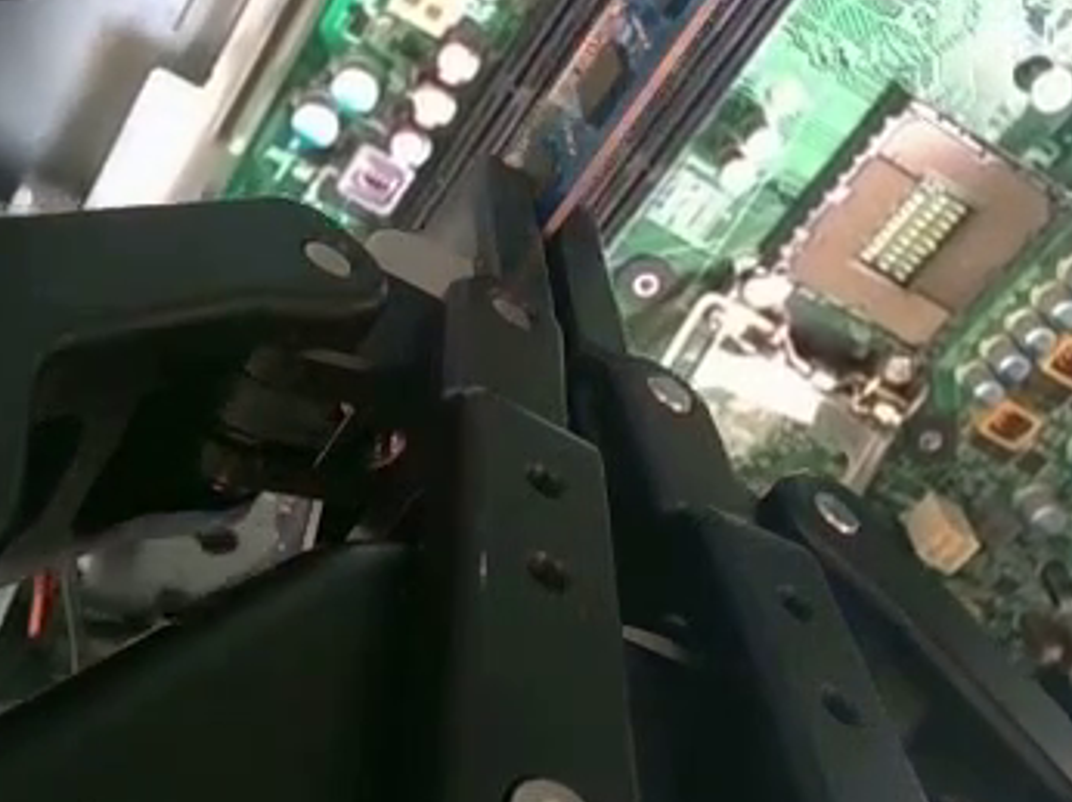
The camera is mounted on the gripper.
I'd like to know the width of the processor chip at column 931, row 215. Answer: around 4.0 centimetres
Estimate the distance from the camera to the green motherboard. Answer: around 23.4 centimetres
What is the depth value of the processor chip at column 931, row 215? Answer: around 23.2 centimetres
